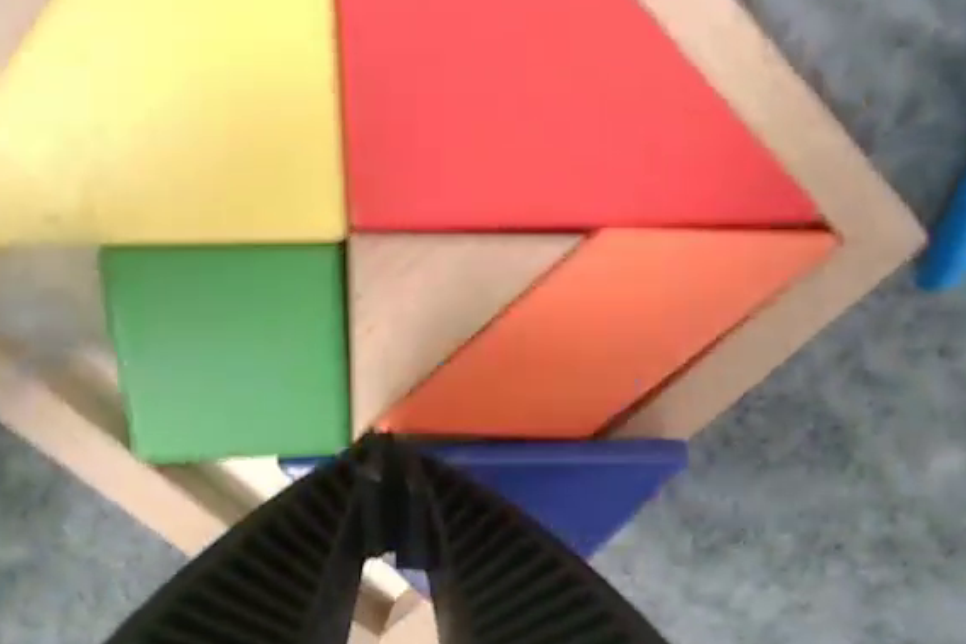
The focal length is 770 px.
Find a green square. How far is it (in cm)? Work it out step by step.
Position in the image: (225, 347)
Edge pixels: (116, 356), (348, 350)
Apparent span = √((348 − 116)² + (356 − 350)²) = 232 px
True span ≈ 3.6 cm
Distance = focal length × true span ÷ apparent span = 770 × 3.6 ÷ 232 = 11.9 cm
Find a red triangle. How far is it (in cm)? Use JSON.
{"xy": [529, 84], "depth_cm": 10.5}
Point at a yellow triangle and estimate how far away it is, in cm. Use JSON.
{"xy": [191, 119], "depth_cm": 10.8}
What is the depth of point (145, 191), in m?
0.11
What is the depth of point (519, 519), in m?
0.10
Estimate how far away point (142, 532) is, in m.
0.14
